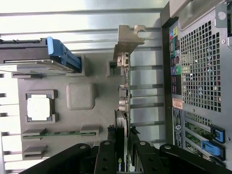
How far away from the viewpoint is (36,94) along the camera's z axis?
10.89 inches

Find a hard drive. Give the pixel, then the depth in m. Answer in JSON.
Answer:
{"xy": [29, 58], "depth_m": 0.138}

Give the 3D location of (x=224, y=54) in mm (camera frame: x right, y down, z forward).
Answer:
(118, -37, 154)

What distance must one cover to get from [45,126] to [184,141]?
0.929 ft

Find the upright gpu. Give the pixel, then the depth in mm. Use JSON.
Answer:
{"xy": [123, 91], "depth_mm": 154}

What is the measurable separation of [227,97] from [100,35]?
0.787 ft

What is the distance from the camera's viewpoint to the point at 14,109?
0.291 metres

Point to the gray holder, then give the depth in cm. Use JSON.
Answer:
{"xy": [99, 118], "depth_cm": 29.4}

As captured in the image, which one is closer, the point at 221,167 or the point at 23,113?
the point at 221,167

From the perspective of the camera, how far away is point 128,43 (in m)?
0.119

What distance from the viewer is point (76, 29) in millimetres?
293

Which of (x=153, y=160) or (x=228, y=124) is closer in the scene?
(x=153, y=160)

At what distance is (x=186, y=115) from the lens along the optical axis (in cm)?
27.5

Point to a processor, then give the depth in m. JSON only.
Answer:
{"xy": [39, 108], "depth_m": 0.272}

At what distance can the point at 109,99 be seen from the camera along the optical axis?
29.5 centimetres

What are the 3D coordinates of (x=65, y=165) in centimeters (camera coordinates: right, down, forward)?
(-3.0, 4.6, 8.5)

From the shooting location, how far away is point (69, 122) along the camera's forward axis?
29.1 centimetres

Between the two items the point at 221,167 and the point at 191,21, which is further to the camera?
the point at 191,21

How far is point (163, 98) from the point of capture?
29.4 centimetres

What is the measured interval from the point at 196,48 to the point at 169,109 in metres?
0.134

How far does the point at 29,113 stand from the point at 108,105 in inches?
6.00
